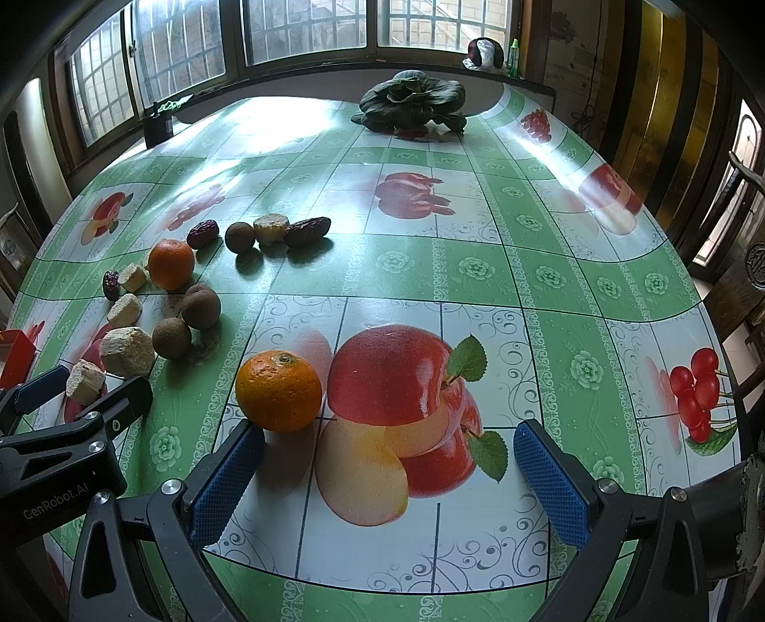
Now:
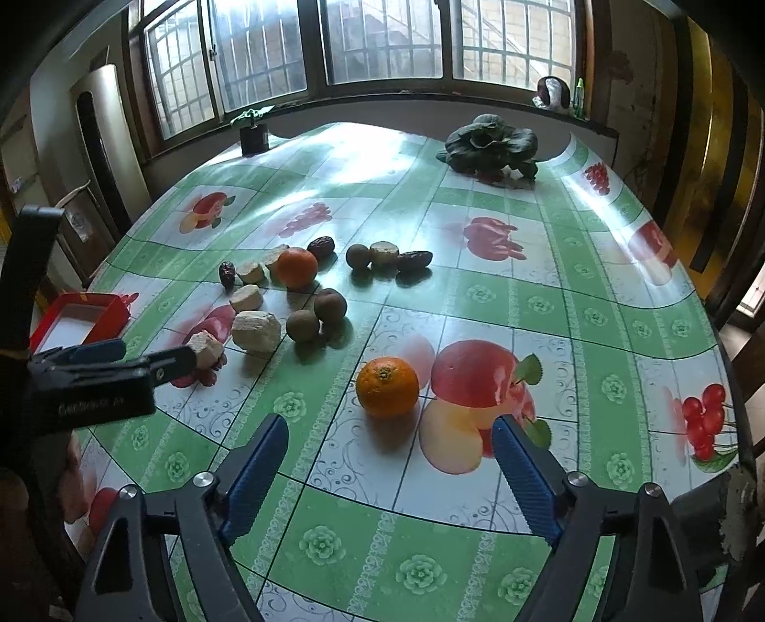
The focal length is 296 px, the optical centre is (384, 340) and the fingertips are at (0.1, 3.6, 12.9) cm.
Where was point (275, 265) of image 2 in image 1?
[149, 266]
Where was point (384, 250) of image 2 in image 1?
[270, 224]
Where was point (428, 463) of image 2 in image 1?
[332, 513]
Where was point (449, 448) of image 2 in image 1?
[360, 489]
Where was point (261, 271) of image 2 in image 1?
[142, 275]
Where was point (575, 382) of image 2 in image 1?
[534, 369]
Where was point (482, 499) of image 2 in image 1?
[416, 555]
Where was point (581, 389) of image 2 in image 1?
[543, 377]
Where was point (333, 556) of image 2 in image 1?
out of view
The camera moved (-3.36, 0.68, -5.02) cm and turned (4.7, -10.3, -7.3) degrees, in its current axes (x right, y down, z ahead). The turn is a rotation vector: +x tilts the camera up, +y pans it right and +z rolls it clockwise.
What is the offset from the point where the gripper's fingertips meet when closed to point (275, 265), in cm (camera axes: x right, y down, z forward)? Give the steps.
In image 1: (149, 266)
Lens distortion: too large to triangulate
Depth by eye ≈ 24.7 cm
Right of the camera ≈ -9.9 cm
Down from the camera ≈ -6.7 cm
From the fingertips = (right, down, depth) - fingertips = (-9.9, -6.7, 24.7) - (0.1, 3.6, 12.9) = (-10.0, -10.3, 11.8) cm
If I closed now, would that point be between the fingertips? no
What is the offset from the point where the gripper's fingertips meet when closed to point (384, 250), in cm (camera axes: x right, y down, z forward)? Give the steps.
In image 1: (270, 224)
Lens distortion: too large to triangulate
Depth by eye ≈ 24.2 cm
Right of the camera ≈ 0.0 cm
Down from the camera ≈ -7.6 cm
From the fingertips = (right, down, depth) - fingertips = (0.0, -7.6, 24.2) - (0.1, 3.6, 12.9) = (-0.1, -11.2, 11.3) cm
If I closed now, would that point be between the fingertips? no
